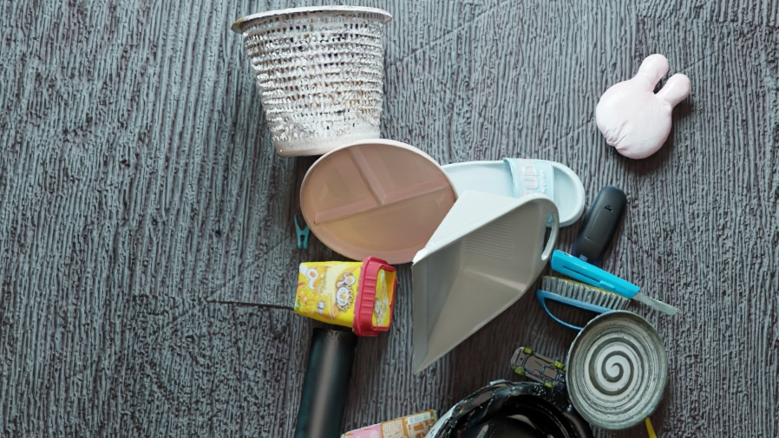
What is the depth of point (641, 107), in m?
1.20
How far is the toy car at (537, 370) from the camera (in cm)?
121.0
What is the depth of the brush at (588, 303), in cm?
120.7
